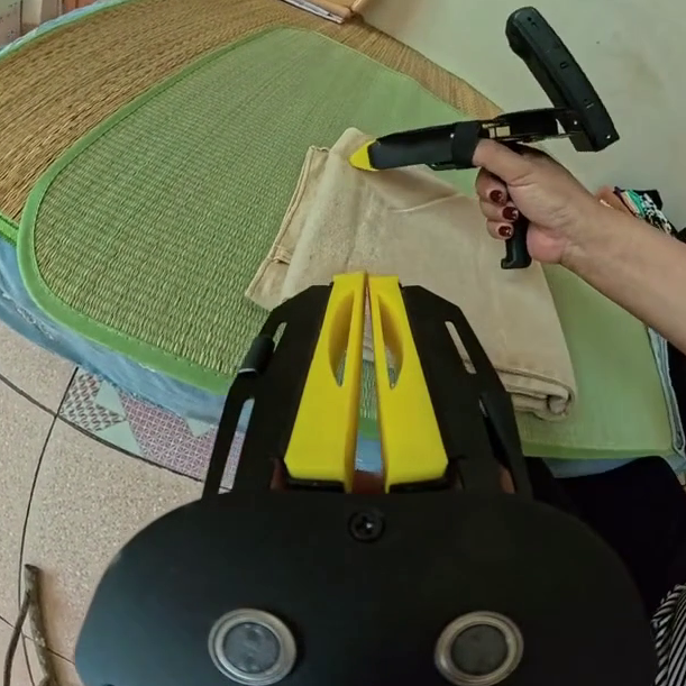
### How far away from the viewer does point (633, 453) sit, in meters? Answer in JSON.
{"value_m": 0.511}

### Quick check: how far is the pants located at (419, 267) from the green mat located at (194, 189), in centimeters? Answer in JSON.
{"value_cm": 28.4}

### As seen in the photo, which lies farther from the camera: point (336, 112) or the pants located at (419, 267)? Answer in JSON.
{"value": "point (336, 112)"}

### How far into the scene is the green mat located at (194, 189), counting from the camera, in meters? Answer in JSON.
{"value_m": 0.317}

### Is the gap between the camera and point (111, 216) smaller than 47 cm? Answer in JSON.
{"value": true}

